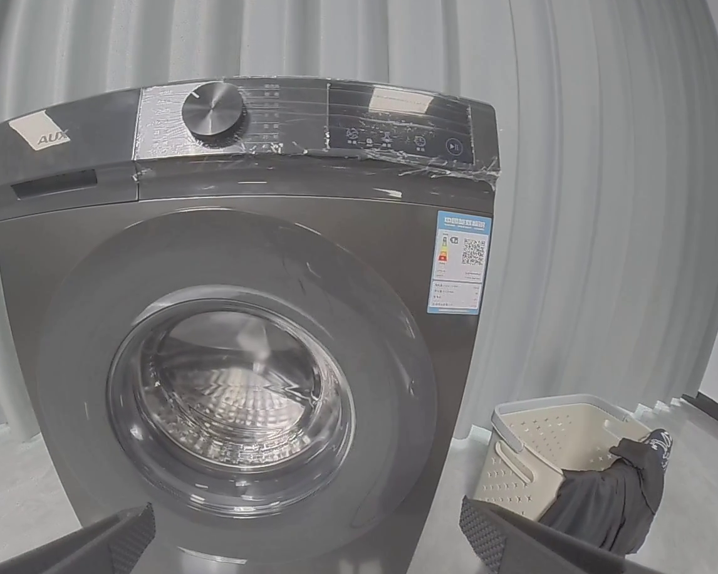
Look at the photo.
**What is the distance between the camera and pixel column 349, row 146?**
12.2 inches

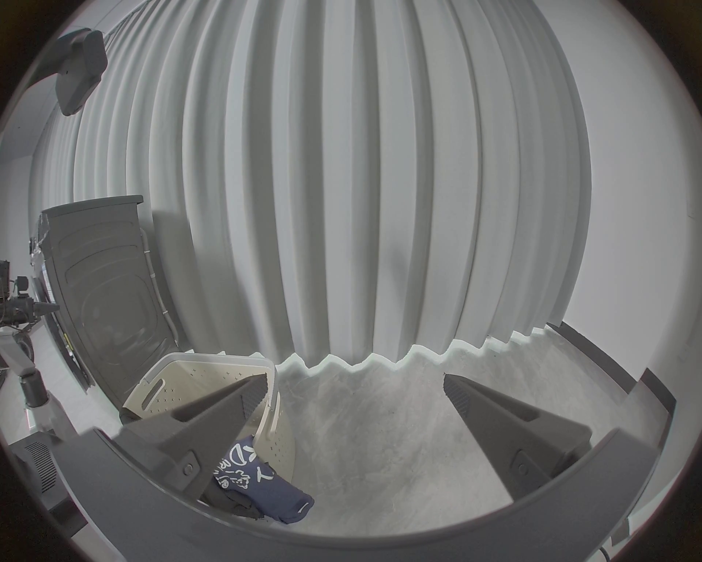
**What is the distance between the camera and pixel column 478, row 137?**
20.4 inches

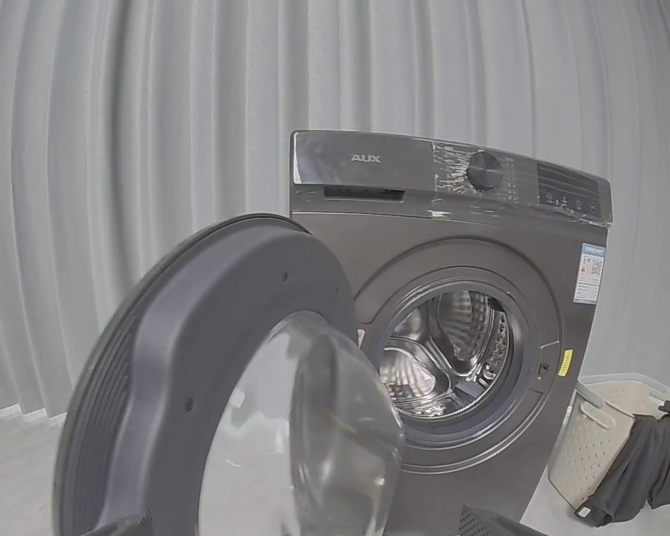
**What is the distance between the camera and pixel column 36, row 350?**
36.1 inches

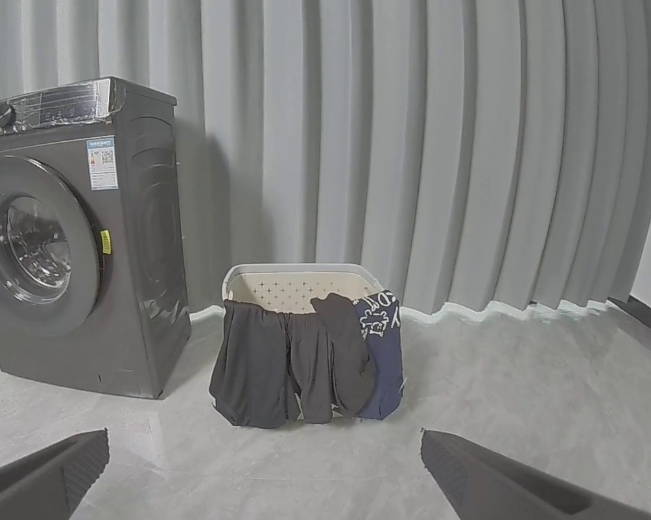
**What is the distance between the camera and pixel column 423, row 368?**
43.4 inches

